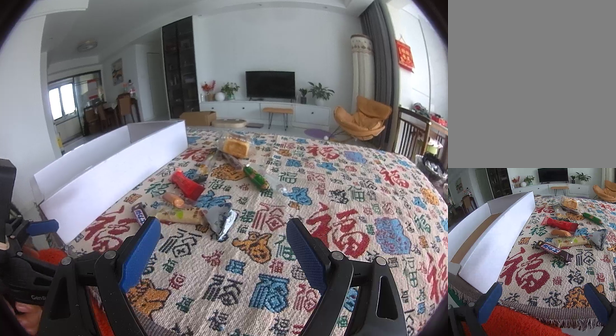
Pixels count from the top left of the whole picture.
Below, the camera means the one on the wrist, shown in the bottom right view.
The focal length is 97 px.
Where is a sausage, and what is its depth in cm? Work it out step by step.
Pixel: (560, 233)
Edge pixels: (550, 232), (572, 235)
Apparent span = √((572 - 550)² + (235 - 232)²) = 22 px
True span ≈ 6.4 cm
Depth = focal length × true span / apparent span = 97 × 6.4 / 22 = 28.2 cm
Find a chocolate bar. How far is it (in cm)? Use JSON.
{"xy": [553, 251], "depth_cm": 22.4}
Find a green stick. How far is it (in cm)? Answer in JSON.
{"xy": [591, 218], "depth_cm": 32.3}
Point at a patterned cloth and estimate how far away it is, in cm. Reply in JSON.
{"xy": [588, 276], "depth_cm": 18.7}
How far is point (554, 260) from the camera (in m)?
0.227
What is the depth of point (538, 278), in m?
0.199
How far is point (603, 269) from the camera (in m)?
0.190
